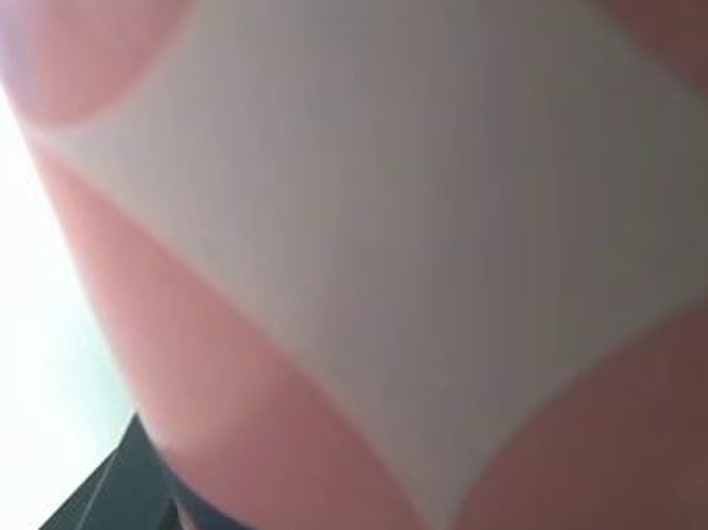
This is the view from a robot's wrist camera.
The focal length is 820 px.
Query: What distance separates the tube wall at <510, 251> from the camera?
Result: approx. 4.2 cm
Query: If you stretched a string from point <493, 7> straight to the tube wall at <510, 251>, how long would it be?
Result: approx. 1.2 cm
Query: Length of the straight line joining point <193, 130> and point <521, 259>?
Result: approx. 1.9 cm
